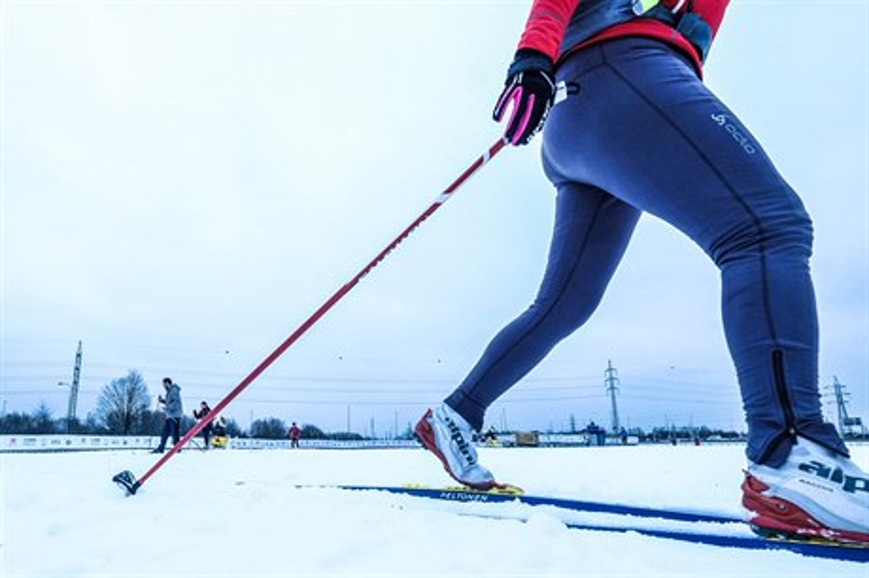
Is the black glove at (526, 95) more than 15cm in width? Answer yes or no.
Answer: no
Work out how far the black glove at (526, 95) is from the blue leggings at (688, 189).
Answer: ~34cm
